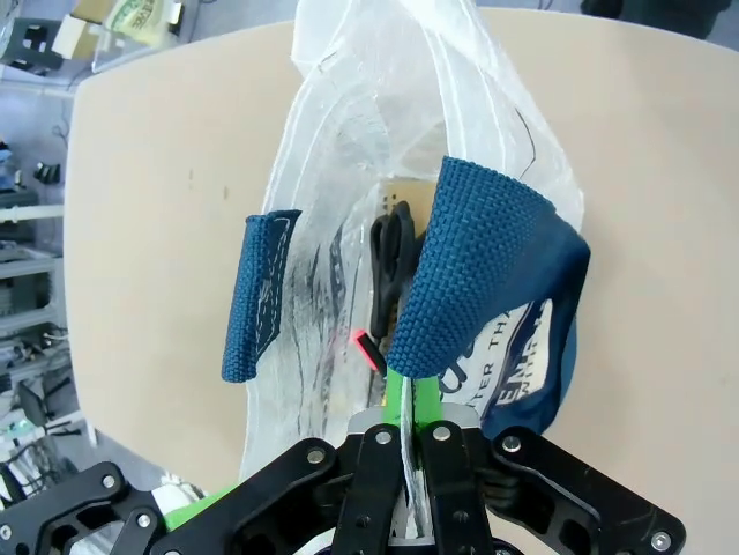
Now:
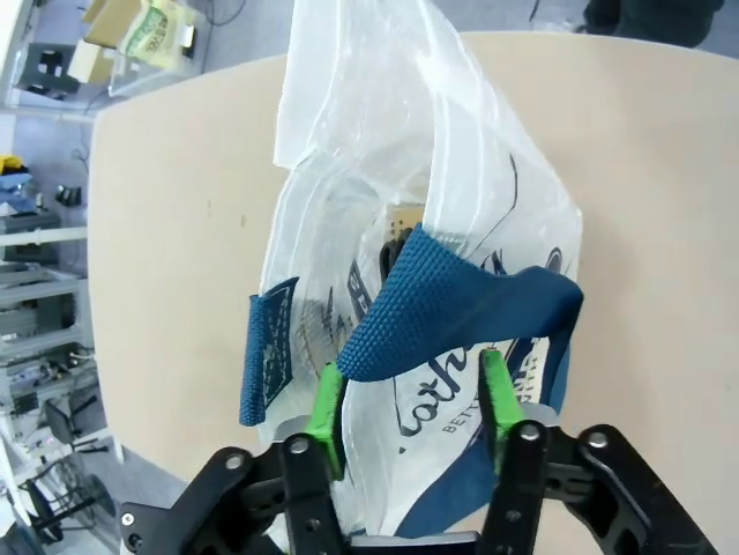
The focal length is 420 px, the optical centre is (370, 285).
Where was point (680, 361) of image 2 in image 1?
[675, 351]
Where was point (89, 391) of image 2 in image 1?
[62, 372]
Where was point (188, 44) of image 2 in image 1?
[175, 21]
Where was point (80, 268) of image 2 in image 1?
[56, 247]
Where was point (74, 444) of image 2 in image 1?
[47, 427]
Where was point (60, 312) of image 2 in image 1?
[35, 292]
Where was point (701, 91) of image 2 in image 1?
[704, 81]
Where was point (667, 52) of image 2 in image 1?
[671, 40]
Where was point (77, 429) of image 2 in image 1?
[51, 411]
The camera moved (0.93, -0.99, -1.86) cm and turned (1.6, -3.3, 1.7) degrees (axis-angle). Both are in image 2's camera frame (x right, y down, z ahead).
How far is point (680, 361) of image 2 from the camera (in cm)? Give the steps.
In image 1: (675, 351)
Lens distortion: too large to triangulate
Depth by eye: about 29.8 cm
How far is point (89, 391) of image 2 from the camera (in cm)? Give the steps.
In image 1: (62, 372)
Lens distortion: too large to triangulate
Depth by eye: about 213.8 cm
